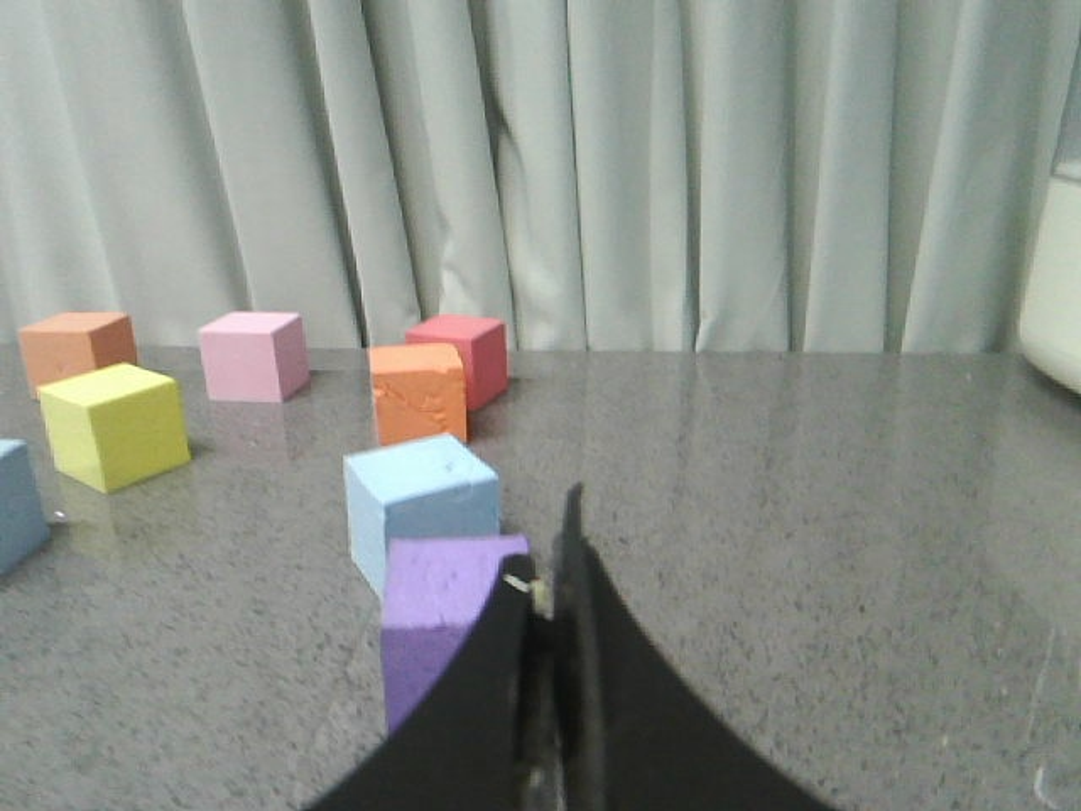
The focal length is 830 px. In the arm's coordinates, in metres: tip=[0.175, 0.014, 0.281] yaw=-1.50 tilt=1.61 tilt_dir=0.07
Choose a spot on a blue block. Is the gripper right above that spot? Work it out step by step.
Blue block: pixel (423, 489)
Going straight down, the gripper lands at: (556, 614)
Offset right in the picture ~ -0.067 m
Offset up in the picture ~ 0.263 m
Picture right, in the arm's axes = (cos(yaw), sin(yaw)) = (cos(-1.50), sin(-1.50)) = (0.071, -0.997)
Picture up, in the arm's axes = (-sin(yaw), cos(yaw)) = (0.997, 0.071)
Move = offset right * picture right + offset up * picture up = -0.067 * (0.071, -0.997) + 0.263 * (0.997, 0.071) = (0.257, 0.085) m
Target = tip + move = (0.175, 0.014) + (0.257, 0.085) = (0.432, 0.099) m
Length of the move = sqrt(0.257**2 + 0.085**2) = 0.271 m
Lined up (within 0.02 m)? 0.271 >= 0.02, so no
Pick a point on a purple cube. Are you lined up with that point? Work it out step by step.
Purple cube: pixel (441, 578)
Going straight down, the gripper lands at: (556, 614)
Offset right in the picture ~ -0.048 m
Offset up in the picture ~ 0.186 m
Picture right, in the arm's axes = (cos(yaw), sin(yaw)) = (cos(-1.50), sin(-1.50)) = (0.071, -0.997)
Picture up, in the arm's axes = (-sin(yaw), cos(yaw)) = (0.997, 0.071)
Move = offset right * picture right + offset up * picture up = -0.048 * (0.071, -0.997) + 0.186 * (0.997, 0.071) = (0.182, 0.061) m
Target = tip + move = (0.175, 0.014) + (0.182, 0.061) = (0.357, 0.075) m
Length of the move = sqrt(0.182**2 + 0.061**2) = 0.192 m
Lined up (within 0.02 m)? 0.192 >= 0.02, so no
